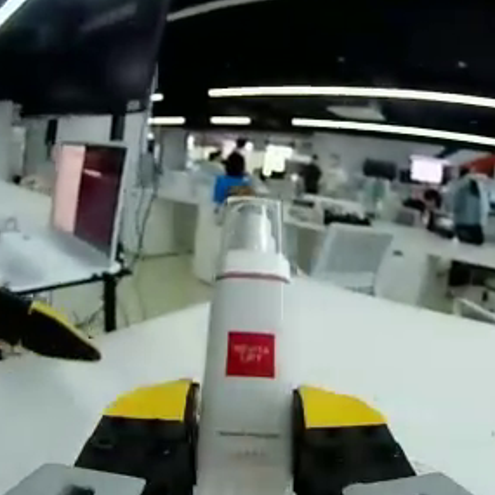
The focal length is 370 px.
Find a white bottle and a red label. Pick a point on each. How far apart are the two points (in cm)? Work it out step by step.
White bottle: at (245, 443), depth ≈ 8.9 cm
Red label: at (249, 348), depth ≈ 10.7 cm
Gap across the image ≈ 2.3 cm
Depth gap = 10.7 − 8.9 = 1.8 cm
Straight-line distance = √(gap across the image² + depth gap²) = √(2.3² + 1.8²) = 2.9 cm
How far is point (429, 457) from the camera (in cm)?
38.4
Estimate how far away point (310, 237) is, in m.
2.660
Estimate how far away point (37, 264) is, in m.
0.632
